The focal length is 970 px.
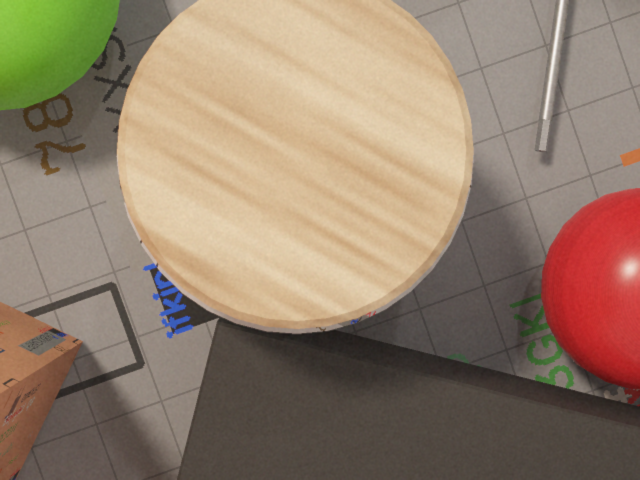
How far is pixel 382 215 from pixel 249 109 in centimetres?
3.7

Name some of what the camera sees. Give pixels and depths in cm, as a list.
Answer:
- jar (295,158): 20.9 cm

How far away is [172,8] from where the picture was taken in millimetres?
311

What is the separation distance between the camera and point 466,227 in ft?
1.035

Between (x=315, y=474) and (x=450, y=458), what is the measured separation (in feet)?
0.123

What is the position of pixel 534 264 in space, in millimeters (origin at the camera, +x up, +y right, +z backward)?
(-8, 70, -316)

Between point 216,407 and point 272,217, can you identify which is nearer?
point 272,217

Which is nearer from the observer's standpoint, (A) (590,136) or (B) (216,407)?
(B) (216,407)

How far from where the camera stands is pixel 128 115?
20.8 centimetres

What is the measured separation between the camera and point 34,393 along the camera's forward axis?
27.0 cm

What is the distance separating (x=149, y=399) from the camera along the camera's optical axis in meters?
0.315

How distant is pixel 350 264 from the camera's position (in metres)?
0.210

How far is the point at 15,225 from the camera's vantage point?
1.023 feet

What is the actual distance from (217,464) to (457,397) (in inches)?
2.69

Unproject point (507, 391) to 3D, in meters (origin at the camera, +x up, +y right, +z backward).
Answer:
(-0.043, 0.053, -0.272)

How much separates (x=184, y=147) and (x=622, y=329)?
0.134 metres

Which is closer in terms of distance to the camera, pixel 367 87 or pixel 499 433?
pixel 367 87

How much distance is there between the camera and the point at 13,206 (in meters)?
0.312
